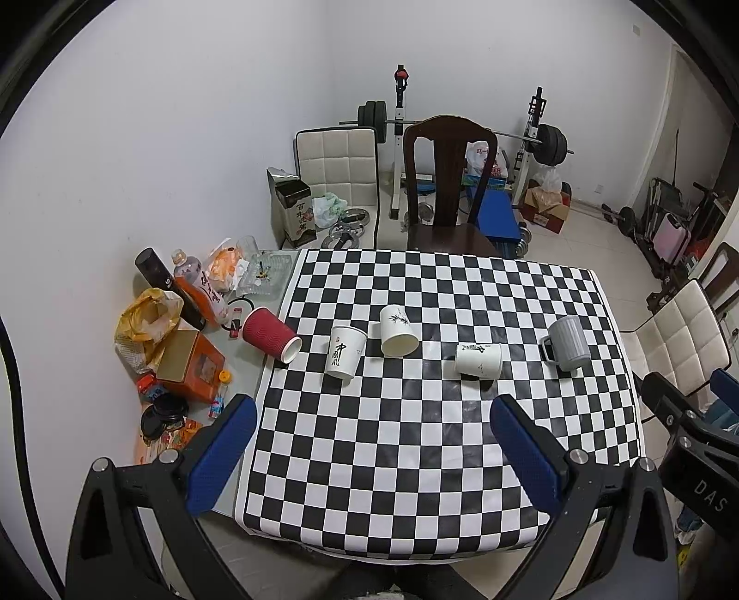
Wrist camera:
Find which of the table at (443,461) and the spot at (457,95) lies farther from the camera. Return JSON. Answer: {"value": "spot at (457,95)"}
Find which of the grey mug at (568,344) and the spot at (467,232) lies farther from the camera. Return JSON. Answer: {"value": "spot at (467,232)"}
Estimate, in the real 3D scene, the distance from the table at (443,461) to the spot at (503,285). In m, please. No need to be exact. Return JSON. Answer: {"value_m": 0.44}
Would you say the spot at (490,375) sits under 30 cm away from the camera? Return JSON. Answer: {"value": false}
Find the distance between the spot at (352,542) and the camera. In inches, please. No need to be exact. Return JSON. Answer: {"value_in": 14}
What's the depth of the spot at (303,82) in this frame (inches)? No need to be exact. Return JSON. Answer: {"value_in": 43}
